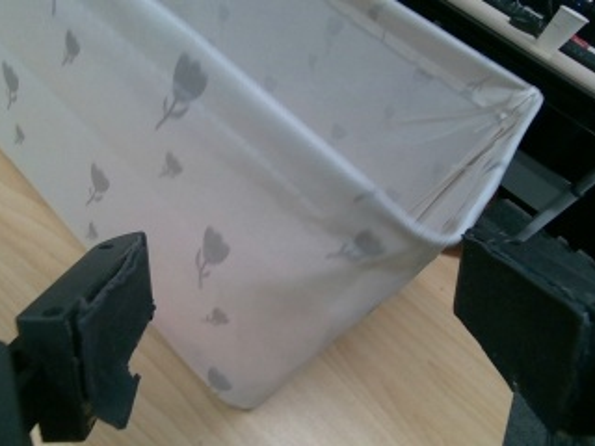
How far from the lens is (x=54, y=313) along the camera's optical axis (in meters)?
0.061

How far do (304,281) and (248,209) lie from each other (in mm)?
40

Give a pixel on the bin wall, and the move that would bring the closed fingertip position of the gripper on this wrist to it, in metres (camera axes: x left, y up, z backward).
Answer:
(185, 175), offset (0.054, 0.029, -0.073)

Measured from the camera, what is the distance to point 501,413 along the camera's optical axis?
35.7 cm

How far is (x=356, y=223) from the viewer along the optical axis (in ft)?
0.490

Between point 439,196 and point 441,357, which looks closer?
point 441,357

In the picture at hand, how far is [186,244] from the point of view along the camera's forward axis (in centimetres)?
20.8

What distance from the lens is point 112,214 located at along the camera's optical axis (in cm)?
24.3

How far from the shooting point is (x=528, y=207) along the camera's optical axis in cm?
177.9

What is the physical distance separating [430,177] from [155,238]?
289 mm

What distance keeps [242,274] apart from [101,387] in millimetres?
127

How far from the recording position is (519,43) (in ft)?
3.500

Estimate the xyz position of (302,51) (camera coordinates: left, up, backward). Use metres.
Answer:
(-0.004, 0.185, -0.435)

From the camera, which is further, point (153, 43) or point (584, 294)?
point (153, 43)

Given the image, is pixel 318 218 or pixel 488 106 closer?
pixel 318 218

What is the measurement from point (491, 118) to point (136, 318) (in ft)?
1.186

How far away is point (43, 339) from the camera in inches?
2.31

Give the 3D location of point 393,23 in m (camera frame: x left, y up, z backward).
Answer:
(-0.087, 0.183, -0.374)
